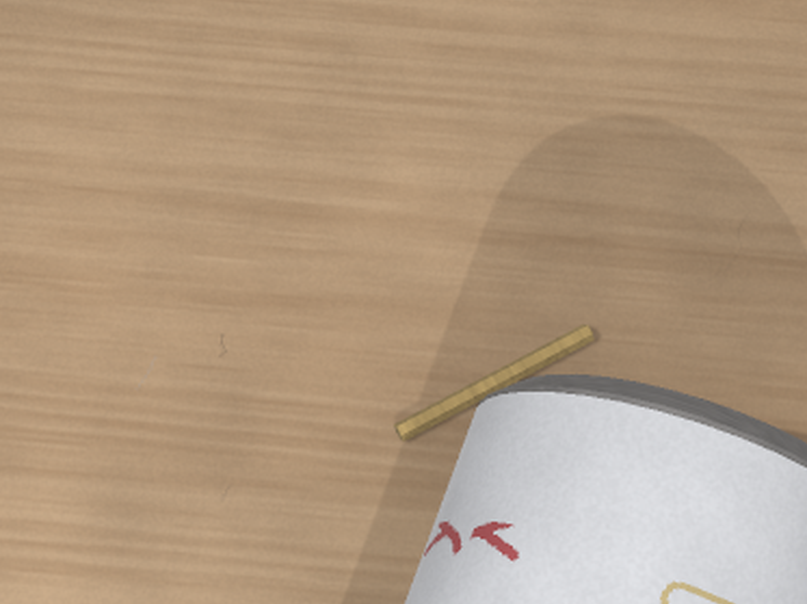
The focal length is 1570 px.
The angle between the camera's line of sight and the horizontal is 71°.
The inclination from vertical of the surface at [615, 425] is 65°.
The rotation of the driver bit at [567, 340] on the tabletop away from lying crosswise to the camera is 30°.
